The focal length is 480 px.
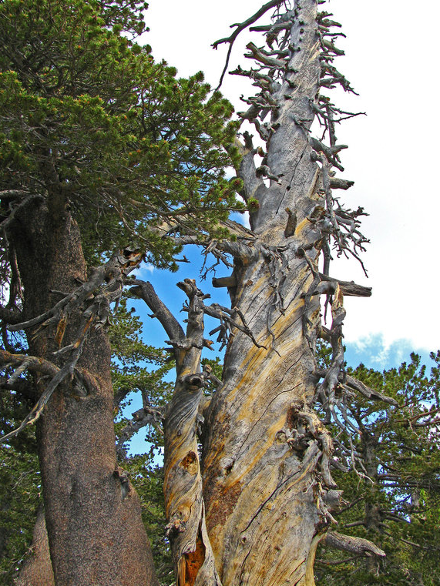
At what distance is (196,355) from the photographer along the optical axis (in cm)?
461

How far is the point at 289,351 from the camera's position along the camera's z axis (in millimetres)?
5291

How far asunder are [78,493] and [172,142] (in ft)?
10.5

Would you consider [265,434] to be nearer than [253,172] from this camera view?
Yes

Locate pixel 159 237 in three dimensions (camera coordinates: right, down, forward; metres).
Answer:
(-0.65, -0.59, 5.15)

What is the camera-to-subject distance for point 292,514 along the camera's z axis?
4.07 metres

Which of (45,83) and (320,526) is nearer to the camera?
(320,526)

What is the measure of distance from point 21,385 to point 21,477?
6.09 metres

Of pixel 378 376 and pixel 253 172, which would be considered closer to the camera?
pixel 253 172

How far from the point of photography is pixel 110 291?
14.6 feet

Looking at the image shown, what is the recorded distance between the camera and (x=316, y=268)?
6.00 m

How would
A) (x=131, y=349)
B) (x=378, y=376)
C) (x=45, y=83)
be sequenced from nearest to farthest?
(x=45, y=83) < (x=378, y=376) < (x=131, y=349)

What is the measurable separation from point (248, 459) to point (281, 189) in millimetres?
4124

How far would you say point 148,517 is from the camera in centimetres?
965

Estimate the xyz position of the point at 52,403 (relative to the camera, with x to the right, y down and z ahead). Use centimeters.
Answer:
(-149, 98, 429)

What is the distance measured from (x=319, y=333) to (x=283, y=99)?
452 centimetres

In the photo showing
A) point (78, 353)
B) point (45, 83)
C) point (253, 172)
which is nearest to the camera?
point (78, 353)

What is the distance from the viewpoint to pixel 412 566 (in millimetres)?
8782

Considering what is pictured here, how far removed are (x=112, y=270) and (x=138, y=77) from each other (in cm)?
188

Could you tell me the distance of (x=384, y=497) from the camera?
829 centimetres

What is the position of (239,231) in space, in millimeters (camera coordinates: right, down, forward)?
(252, -804, 6296)

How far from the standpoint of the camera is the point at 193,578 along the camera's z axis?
139 inches

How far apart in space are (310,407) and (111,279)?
2.41 m
